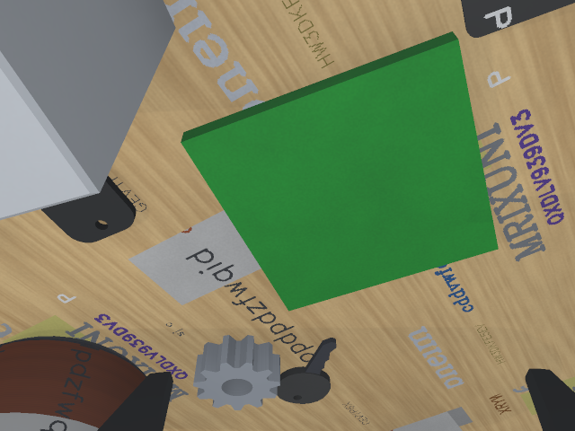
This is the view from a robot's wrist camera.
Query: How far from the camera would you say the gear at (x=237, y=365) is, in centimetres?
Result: 20.0
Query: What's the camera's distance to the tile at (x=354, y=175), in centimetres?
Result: 15.1
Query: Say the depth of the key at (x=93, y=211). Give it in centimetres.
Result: 16.2
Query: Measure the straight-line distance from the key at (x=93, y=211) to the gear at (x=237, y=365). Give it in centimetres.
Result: 8.3
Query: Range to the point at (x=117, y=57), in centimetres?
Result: 9.1
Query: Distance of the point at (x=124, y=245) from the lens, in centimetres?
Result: 17.6
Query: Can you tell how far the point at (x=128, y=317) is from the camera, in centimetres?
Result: 19.9
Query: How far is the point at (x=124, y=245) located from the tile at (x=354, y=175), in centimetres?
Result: 8.3
